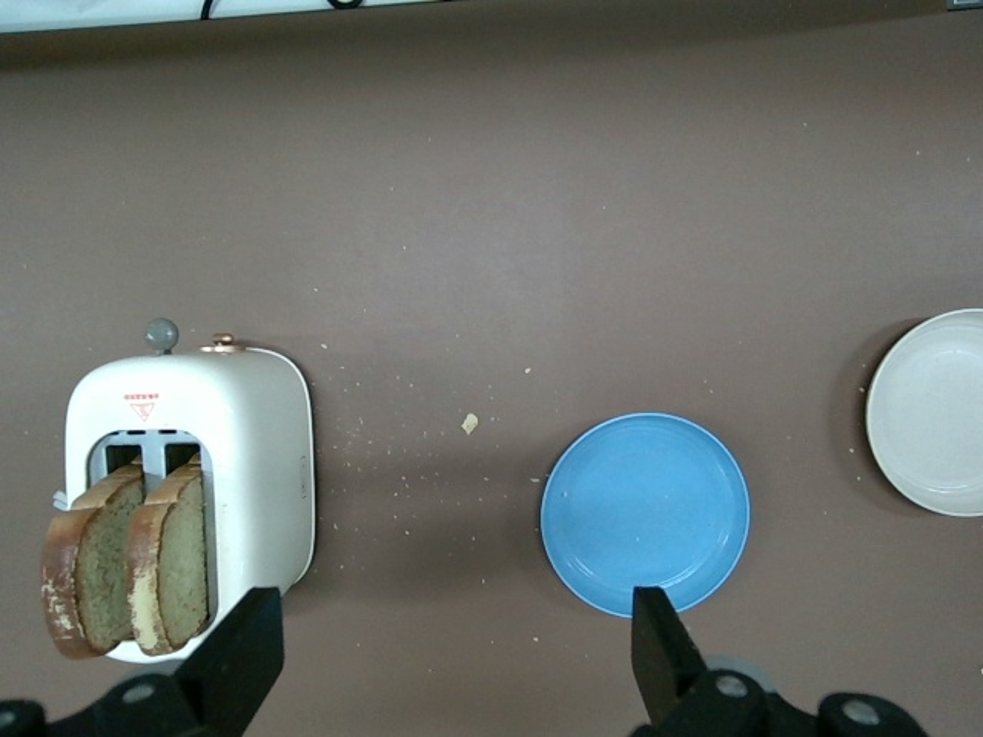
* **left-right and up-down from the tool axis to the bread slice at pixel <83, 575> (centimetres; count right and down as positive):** (-24, 7)
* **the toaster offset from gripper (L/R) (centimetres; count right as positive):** -18
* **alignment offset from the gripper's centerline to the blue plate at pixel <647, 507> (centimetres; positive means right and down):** (16, 10)
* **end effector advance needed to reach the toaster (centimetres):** 25
